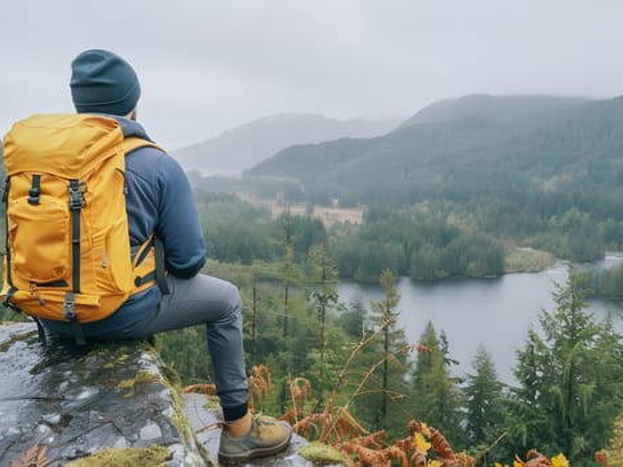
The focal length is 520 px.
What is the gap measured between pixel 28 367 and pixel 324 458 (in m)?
1.58

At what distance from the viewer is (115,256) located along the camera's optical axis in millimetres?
2187

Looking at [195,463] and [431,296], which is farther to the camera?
[431,296]

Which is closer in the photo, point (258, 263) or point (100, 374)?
point (100, 374)

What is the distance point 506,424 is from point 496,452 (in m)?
3.06

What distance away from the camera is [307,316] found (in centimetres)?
2239

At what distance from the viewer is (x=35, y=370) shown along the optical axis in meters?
2.61

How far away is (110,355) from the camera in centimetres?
268

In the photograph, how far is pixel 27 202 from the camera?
212 centimetres

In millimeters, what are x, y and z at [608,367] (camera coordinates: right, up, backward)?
(10824, -4880, -18668)

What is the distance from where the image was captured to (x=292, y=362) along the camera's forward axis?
103 ft

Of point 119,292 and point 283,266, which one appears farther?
point 283,266

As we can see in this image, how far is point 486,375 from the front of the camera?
2510 cm

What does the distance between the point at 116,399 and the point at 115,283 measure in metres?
0.55

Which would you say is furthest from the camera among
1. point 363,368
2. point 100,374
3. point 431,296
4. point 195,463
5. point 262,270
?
point 431,296

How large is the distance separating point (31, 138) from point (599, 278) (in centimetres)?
8578

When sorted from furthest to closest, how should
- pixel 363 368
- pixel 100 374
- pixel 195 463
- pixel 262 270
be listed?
pixel 262 270 > pixel 363 368 > pixel 100 374 > pixel 195 463

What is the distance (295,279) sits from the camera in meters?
21.1

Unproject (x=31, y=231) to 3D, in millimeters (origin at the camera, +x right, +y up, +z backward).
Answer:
(-1107, 8, -2114)

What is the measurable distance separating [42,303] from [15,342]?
3.38 ft

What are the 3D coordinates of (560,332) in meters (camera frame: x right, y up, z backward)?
(9.17, -3.66, -18.93)

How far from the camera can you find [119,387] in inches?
95.0

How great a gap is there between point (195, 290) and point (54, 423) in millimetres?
808
